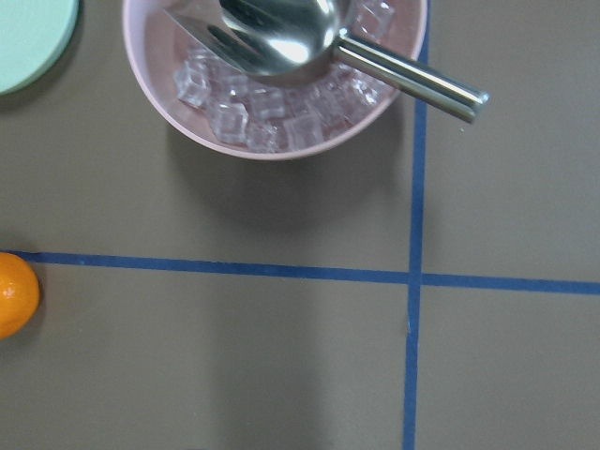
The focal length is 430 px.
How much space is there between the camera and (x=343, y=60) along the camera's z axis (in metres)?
0.27

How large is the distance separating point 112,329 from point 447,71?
14.32 inches

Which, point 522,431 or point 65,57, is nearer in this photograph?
point 522,431

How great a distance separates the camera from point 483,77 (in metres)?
0.36

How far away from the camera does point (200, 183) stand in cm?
37.9

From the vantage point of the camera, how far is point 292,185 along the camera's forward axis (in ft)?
1.22

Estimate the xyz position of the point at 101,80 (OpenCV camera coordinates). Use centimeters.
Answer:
(-18.1, -13.0, 39.3)

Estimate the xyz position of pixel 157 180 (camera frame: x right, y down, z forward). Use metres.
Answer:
(-0.126, -0.038, 0.383)

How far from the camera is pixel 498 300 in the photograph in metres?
0.35

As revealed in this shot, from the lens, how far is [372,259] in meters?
0.36

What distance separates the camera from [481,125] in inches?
14.23

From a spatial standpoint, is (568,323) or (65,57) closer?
(568,323)

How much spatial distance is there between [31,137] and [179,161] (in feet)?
0.47

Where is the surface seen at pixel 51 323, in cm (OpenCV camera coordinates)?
(-22.1, 8.9, 38.3)

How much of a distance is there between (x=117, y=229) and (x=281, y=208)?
0.15 metres

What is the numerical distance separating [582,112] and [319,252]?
246 mm

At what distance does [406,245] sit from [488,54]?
17.5 cm

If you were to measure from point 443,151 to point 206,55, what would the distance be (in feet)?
0.68

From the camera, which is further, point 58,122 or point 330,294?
point 58,122

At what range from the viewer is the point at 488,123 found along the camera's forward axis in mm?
361

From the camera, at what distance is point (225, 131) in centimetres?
32.6
